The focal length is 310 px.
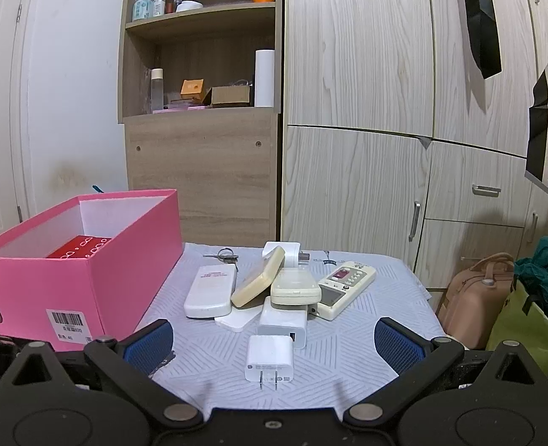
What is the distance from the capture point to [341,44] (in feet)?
2.193

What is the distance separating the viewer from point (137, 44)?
833mm

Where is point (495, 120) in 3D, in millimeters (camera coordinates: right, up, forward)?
(607, 299, 670)

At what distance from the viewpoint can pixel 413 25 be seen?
0.629 metres

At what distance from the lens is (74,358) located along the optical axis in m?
0.073

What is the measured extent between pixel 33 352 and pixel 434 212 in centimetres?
86.4

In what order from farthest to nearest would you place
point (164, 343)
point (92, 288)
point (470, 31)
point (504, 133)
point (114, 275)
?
1. point (504, 133)
2. point (470, 31)
3. point (114, 275)
4. point (92, 288)
5. point (164, 343)

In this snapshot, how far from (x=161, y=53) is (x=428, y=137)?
0.951m

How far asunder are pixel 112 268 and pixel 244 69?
0.938 metres

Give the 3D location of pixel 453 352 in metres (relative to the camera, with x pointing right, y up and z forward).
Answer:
(0.052, -0.036, 0.073)

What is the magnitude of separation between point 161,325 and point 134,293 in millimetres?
215

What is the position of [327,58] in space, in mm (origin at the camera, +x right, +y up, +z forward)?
(129, 404, 683)

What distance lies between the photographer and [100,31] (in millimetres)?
1054

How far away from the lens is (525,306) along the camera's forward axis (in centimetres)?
45.7

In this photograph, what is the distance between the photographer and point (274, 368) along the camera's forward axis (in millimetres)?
234

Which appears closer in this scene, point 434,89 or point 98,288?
point 98,288

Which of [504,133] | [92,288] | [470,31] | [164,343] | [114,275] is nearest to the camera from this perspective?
[164,343]

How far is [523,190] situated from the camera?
711 millimetres

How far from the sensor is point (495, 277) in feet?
2.255

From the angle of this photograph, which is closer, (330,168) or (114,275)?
(114,275)

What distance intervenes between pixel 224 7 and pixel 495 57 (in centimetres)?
70.5

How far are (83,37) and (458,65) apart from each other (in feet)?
4.882

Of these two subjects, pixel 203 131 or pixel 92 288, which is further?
pixel 203 131
